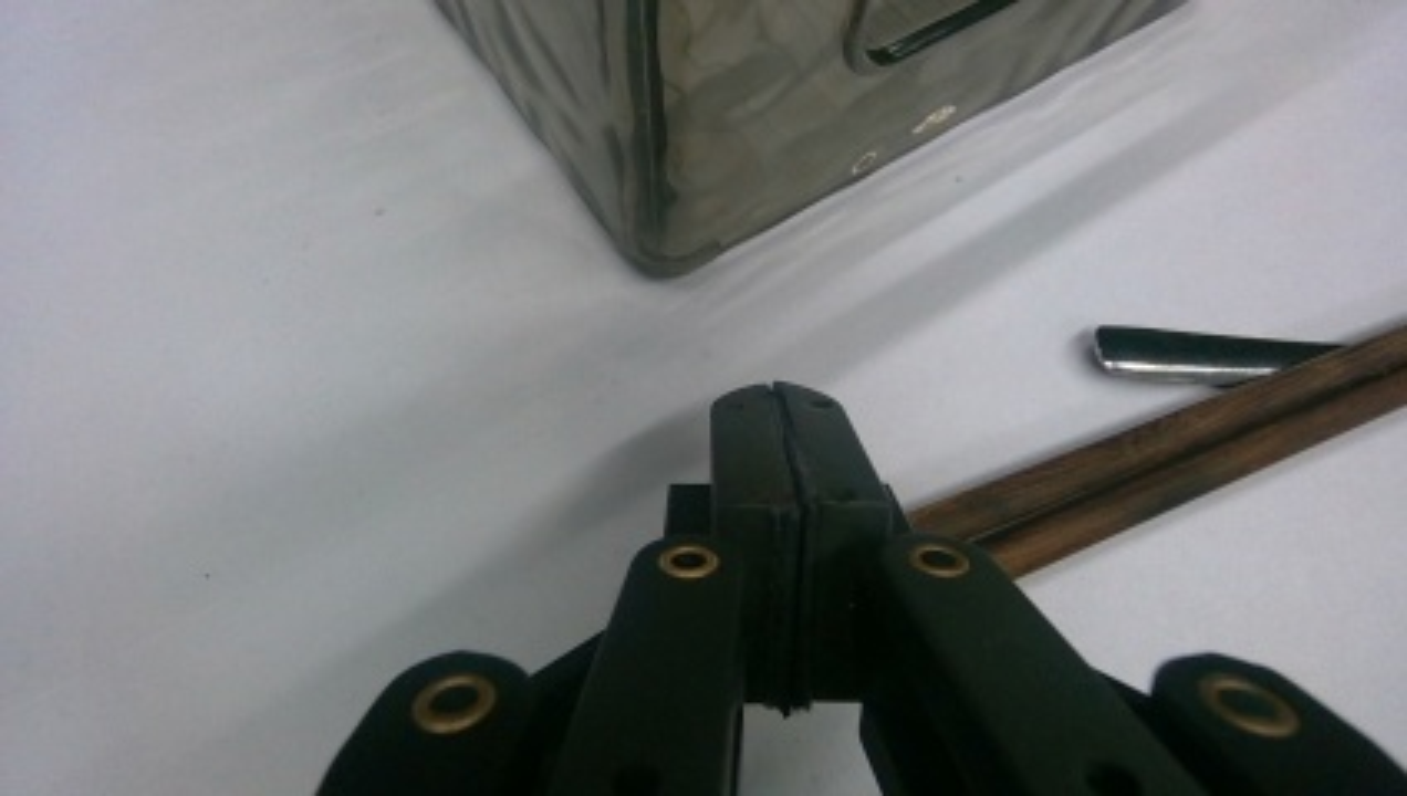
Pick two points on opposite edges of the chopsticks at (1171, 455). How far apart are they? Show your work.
True size: about 1.4 cm
Edge pixels: (1158, 419), (1188, 500)
Size in pixels = sqrt((1188 - 1158)^2 + (500 - 419)^2) = 86 px
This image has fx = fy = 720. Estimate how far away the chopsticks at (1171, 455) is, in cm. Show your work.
Distance from the camera = focal length * true size / size in pixels = 720 * 1.4 / 86 = 11.7 cm
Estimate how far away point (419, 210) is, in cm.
13.7
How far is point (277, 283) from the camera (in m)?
0.130
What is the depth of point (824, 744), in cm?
10.1
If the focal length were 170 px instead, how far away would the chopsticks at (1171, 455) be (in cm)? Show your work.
Distance from the camera = focal length * true size / size in pixels = 170 * 1.4 / 86 = 2.8 cm
